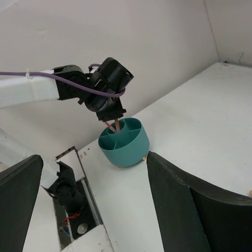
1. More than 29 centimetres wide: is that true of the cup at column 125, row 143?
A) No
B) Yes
A
